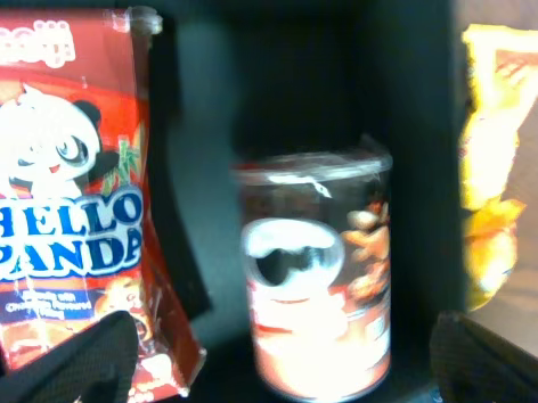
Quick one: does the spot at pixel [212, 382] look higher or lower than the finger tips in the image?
In the image, the spot at pixel [212, 382] appears lower than the finger tips.

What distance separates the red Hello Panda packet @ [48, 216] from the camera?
Close to 118 mm.

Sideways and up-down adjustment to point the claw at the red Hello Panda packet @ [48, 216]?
You'd go 74 mm to the left and 18 mm up.

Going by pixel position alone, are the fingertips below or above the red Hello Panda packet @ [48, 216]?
In the image, the fingertips are below the red Hello Panda packet @ [48, 216].

